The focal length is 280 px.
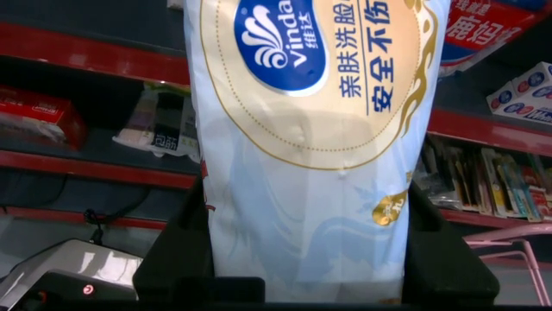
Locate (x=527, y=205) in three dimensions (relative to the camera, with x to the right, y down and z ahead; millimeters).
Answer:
(837, 155, 925)

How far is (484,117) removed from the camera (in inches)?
17.74

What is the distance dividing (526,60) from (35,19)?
0.772 meters

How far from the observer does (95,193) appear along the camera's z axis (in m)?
1.003

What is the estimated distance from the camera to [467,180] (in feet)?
2.997

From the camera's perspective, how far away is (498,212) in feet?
2.899

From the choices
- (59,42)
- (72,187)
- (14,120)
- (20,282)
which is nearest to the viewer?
(59,42)

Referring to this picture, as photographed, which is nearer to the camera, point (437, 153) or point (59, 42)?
point (59, 42)

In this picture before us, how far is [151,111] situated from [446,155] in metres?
0.912

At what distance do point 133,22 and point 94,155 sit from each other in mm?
453

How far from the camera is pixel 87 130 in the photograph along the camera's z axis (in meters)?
0.710

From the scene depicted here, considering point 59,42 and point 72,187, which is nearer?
point 59,42

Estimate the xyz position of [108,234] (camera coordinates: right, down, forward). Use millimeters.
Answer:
(-601, 277, 1018)

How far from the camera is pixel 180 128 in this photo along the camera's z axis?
0.726 meters

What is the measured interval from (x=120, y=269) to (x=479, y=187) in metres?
1.154

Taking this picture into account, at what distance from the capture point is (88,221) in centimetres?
93.8

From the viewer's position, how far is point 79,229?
0.982 metres

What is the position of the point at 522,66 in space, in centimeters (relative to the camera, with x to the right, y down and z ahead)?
(46.7, -17.2, 52.5)

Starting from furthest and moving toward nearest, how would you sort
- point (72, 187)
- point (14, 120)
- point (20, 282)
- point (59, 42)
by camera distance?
1. point (72, 187)
2. point (20, 282)
3. point (14, 120)
4. point (59, 42)

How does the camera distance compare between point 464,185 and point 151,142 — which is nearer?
point 151,142

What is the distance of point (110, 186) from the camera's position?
3.346 ft

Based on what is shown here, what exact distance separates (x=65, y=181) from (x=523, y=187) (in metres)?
1.576

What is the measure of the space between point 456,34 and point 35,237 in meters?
1.283
